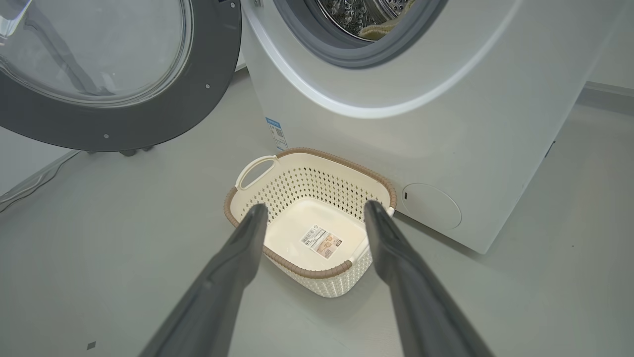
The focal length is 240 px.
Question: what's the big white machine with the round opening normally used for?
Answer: it's normally used for washing clothes.

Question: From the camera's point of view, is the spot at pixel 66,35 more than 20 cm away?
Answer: yes

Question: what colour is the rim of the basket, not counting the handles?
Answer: brown

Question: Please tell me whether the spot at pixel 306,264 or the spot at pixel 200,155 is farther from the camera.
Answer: spot at pixel 200,155

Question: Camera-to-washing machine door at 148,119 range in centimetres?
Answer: 44.0

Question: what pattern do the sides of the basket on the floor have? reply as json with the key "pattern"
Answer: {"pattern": "rows of small holes"}

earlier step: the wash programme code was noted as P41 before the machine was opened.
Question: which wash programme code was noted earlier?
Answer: the wash programme code noted earlier was P41.

